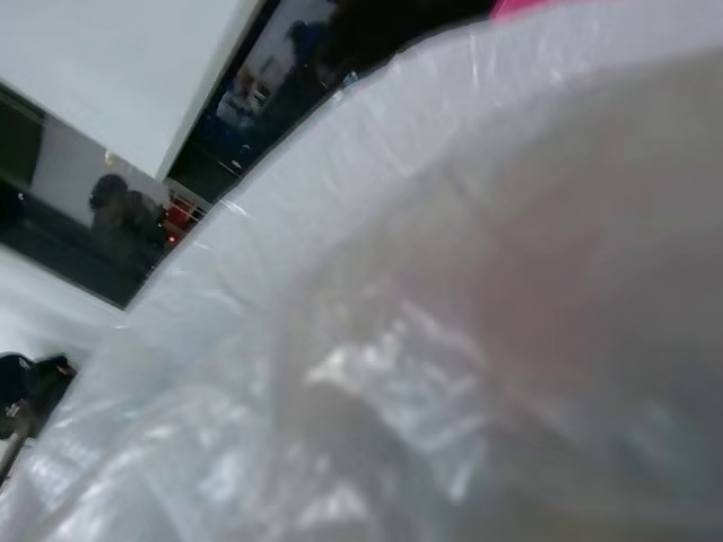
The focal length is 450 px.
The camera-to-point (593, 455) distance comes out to 5.2 inches.
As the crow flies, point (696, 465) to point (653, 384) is 1.5 inches.
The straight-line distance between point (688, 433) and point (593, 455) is 1.0 inches.
